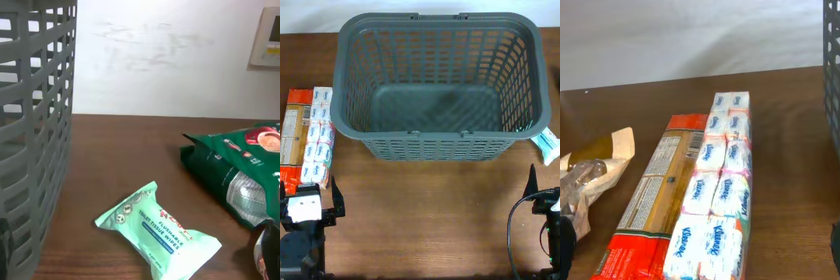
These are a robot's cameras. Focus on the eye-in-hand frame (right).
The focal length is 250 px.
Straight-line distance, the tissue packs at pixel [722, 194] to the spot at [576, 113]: 0.48 meters.
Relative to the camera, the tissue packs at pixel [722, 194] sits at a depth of 0.23 meters.
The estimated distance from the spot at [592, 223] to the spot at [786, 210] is 0.24 meters.
